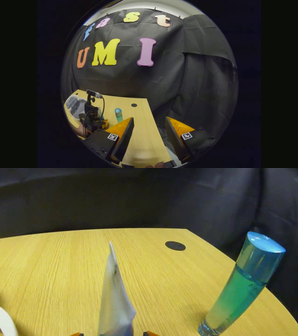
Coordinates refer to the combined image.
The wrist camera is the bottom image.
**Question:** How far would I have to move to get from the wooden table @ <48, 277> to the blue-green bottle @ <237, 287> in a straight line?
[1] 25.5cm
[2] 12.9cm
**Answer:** 1

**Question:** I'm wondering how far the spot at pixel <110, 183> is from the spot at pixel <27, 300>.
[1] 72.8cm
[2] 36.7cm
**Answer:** 2

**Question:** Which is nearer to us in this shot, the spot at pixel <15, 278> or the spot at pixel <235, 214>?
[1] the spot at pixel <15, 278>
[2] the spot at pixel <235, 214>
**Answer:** 1

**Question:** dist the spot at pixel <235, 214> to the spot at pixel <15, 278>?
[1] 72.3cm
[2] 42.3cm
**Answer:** 1

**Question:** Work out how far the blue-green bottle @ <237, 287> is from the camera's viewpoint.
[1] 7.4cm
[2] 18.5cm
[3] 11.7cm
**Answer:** 3

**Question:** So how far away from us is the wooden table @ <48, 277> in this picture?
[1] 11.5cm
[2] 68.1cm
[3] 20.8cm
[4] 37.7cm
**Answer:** 3

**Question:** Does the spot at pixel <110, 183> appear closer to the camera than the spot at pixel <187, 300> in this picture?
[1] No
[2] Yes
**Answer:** 1

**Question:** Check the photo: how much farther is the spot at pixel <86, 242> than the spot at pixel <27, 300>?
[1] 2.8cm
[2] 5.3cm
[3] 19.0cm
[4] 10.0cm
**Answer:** 3

